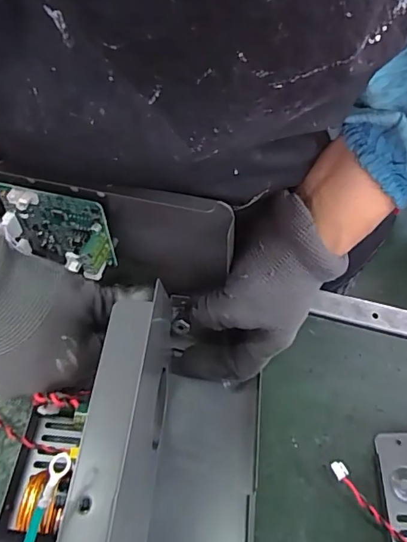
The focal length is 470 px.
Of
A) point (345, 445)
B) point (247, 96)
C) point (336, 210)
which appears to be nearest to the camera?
point (247, 96)

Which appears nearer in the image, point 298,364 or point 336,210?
point 336,210

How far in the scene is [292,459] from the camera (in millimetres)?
350

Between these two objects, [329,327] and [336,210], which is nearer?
[336,210]

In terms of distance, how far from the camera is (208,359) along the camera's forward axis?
1.141 ft

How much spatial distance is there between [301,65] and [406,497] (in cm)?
31.8

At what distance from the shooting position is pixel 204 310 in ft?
1.04

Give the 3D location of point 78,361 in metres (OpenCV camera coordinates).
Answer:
(-0.073, 0.050, 0.297)

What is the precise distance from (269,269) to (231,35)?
192 mm

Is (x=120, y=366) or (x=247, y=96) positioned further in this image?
(x=120, y=366)

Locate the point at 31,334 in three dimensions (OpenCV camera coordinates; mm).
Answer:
(-98, 34, 288)

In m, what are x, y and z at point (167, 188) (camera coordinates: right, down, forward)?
(-0.020, -0.047, 0.262)

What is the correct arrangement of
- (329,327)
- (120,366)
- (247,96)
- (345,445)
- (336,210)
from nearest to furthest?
(247,96), (120,366), (336,210), (345,445), (329,327)

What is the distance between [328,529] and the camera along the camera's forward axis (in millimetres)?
333

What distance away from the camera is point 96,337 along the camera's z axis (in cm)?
31.3

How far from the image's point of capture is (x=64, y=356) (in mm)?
293

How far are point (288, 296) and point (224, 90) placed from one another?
18.7 centimetres

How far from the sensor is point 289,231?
0.27m

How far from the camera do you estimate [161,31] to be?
3.52 inches

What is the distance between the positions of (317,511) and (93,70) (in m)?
0.31

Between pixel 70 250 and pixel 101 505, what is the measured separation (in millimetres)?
166

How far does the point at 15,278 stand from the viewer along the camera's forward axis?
0.28 metres

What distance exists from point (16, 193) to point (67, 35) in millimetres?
168
